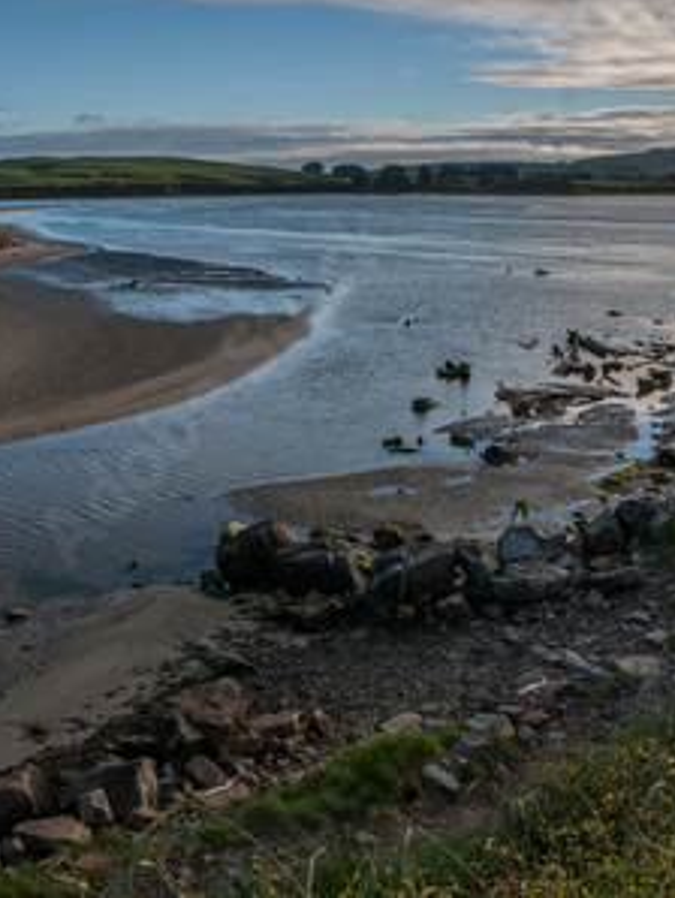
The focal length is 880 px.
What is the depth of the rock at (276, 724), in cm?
716.0
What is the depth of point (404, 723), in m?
7.086
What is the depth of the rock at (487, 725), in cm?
682.8
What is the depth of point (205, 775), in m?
6.641
